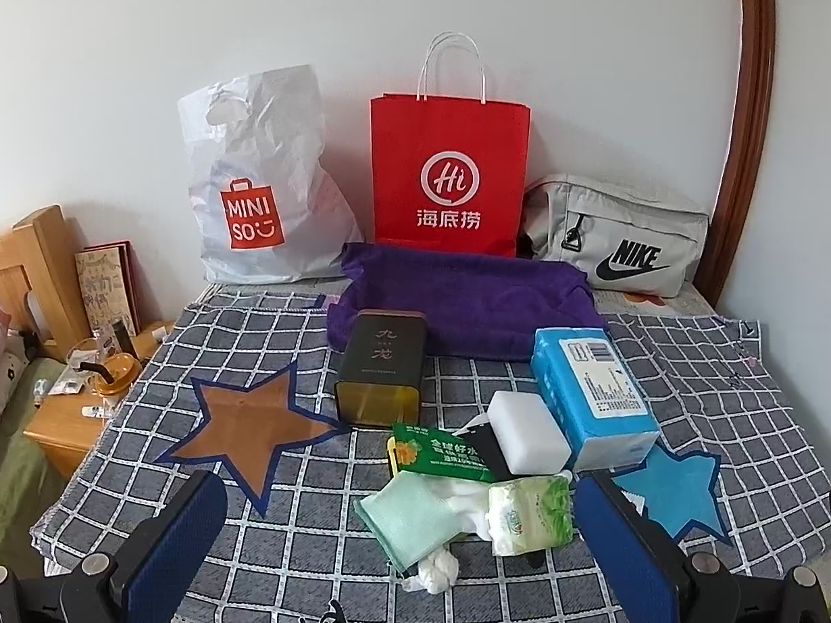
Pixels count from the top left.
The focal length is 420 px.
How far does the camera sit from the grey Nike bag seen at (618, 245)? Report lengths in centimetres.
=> around 58.4 centimetres
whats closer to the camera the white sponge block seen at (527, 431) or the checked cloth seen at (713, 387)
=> the white sponge block
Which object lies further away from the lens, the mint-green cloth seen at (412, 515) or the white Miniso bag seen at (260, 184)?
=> the white Miniso bag
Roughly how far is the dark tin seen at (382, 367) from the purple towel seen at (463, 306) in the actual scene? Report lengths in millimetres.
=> around 229 millimetres
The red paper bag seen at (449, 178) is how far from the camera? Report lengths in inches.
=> around 22.1 inches
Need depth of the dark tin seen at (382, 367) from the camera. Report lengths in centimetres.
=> around 38.3 centimetres
